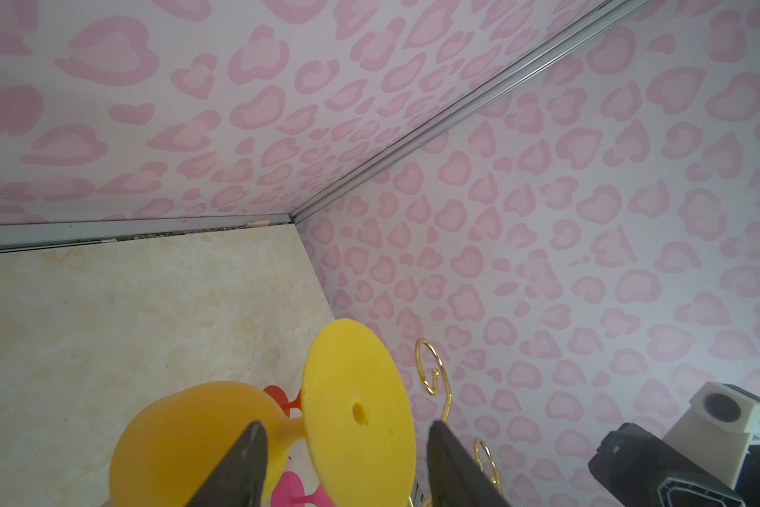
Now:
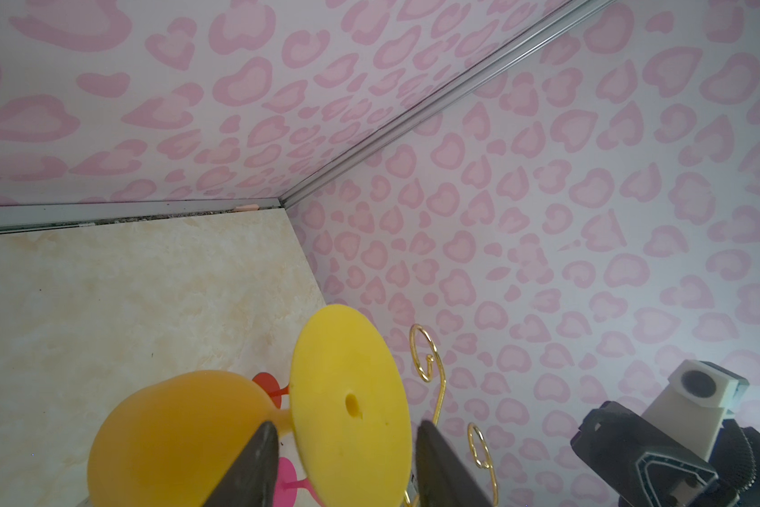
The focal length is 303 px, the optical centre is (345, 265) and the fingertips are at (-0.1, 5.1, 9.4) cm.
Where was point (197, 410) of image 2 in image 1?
[215, 417]
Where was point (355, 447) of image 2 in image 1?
[363, 452]
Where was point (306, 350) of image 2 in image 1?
[315, 361]
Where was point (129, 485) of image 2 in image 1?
[151, 487]
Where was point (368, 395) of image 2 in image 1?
[374, 404]
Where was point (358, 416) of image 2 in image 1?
[364, 424]
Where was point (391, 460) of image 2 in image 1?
[396, 467]
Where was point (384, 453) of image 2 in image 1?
[390, 460]
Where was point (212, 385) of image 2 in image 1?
[225, 396]
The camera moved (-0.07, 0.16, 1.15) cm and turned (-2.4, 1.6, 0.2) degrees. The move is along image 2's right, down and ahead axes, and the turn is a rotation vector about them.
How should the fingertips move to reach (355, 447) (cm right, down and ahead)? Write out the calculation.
Match in image 1: (363, 452)
Lens distortion: small, but non-square pixels can throw off triangulation
Estimated depth: about 11.1 cm
Right of the camera: about 0.4 cm
Down from the camera: about 6.2 cm
Offset = (right, down, depth) - fingertips = (0.4, 6.2, 11.1) - (-0.1, 5.1, 9.4) = (0.5, 1.1, 1.7) cm
Is that point where the fingertips would close? maybe
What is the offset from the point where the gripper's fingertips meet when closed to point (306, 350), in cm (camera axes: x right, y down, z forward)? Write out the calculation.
Match in image 1: (315, 361)
Lens distortion: small
With the camera's turn undone = (315, 361) rotated by (2.4, -1.6, -0.2) degrees = (307, 348)
Disparity in y = 348 - 350 = -2 px, too small to triangulate
Estimated depth: about 10.9 cm
Right of the camera: about -1.4 cm
Down from the camera: about 2.8 cm
Offset = (right, down, depth) - fingertips = (-1.4, 2.8, 10.9) - (-0.1, 5.1, 9.4) = (-1.3, -2.3, 1.5) cm
Is that point where the fingertips would close? no
